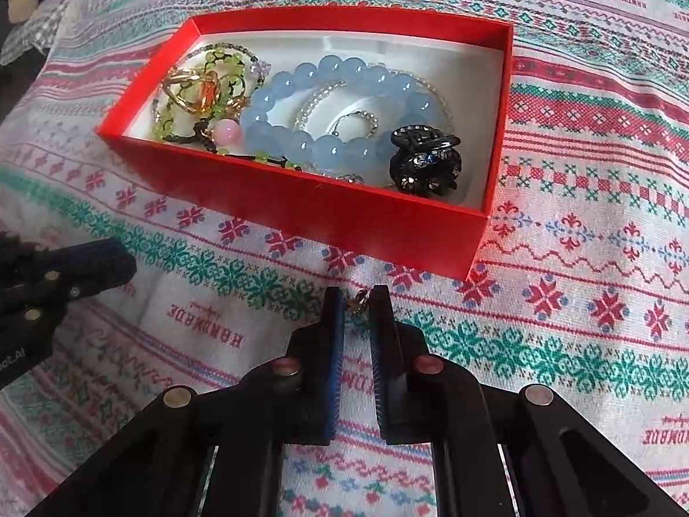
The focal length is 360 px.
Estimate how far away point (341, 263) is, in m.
0.14
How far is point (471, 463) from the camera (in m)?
0.05
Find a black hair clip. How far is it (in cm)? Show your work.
Location: (428, 161)
Endpoints: (390, 159), (461, 162)
Size in pixels = sqrt((461 - 390)^2 + (162 - 159)^2) = 71 px
Actual size ≈ 2.2 cm
Distance = focal length * actual size / size in pixels = 360 * 2.2 / 71 = 11.2 cm
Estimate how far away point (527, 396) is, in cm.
6.1
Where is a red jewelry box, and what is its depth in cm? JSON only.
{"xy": [386, 224], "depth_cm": 10.9}
